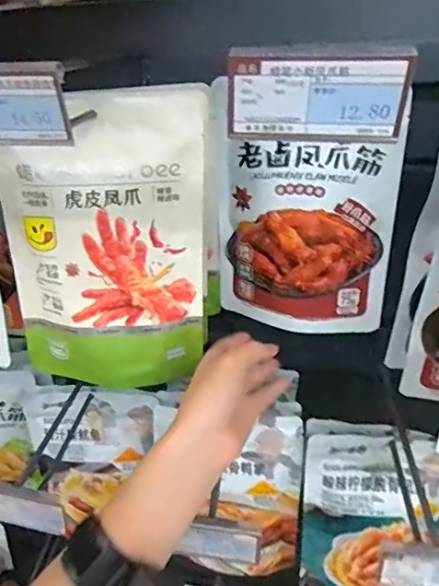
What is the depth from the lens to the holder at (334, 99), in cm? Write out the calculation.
Edge pixels: (229, 93), (407, 93)
Real size parallel to the image plane ≈ 8.2 cm
Size in pixels = 407 - 229 = 178 px
Focal length ≈ 510 px
Distance from the camera = focal length * real size / size in pixels = 510 * 8.2 / 178 = 23.5 cm
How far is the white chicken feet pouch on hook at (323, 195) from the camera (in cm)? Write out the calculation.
Edge pixels: (227, 77), (227, 310)
Real size parallel to the image plane ≈ 21.3 cm
Size in pixels = 310 - 77 = 233 px
Distance from the camera = focal length * real size / size in pixels = 510 * 21.3 / 233 = 46.6 cm
